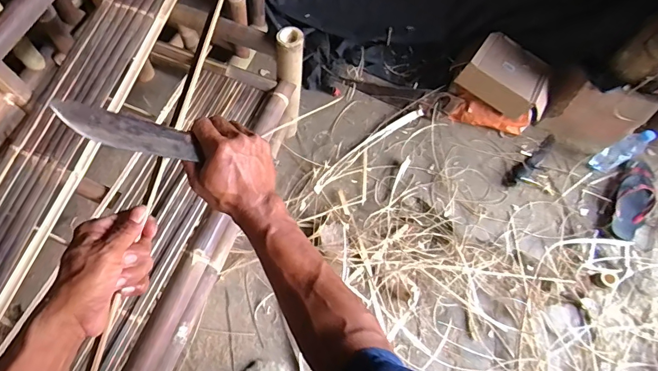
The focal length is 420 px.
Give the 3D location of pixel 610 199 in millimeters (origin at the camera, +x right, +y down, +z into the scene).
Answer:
(954, 46, 1533)

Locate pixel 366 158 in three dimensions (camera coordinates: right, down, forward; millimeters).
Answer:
(130, -99, 1532)

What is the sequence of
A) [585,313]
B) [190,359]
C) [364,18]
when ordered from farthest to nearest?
1. [364,18]
2. [585,313]
3. [190,359]

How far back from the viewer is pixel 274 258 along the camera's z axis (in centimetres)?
43.8

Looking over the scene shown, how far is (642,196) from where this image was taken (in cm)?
150.5

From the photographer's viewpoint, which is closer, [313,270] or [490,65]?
[313,270]

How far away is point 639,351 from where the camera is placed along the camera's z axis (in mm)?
1375

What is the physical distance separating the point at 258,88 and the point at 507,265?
99.9cm

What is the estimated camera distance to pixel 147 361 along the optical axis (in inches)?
37.36

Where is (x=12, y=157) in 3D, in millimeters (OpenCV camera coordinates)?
(-828, -72, 1013)

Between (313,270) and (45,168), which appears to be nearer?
(313,270)

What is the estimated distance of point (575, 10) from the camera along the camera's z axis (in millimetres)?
1404

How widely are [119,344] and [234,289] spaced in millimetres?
439

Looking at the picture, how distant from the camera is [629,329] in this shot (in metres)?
1.382

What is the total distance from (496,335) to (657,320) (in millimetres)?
498

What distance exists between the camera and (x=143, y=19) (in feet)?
3.757

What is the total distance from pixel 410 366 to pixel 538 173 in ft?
2.618

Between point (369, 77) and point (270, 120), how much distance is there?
0.631 metres

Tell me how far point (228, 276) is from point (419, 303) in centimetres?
62.4

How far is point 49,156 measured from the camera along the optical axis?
40.35 inches

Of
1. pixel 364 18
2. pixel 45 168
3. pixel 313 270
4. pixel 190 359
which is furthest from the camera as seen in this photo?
pixel 364 18

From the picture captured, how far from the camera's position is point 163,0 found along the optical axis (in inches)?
45.85

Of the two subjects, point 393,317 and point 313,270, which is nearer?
point 313,270
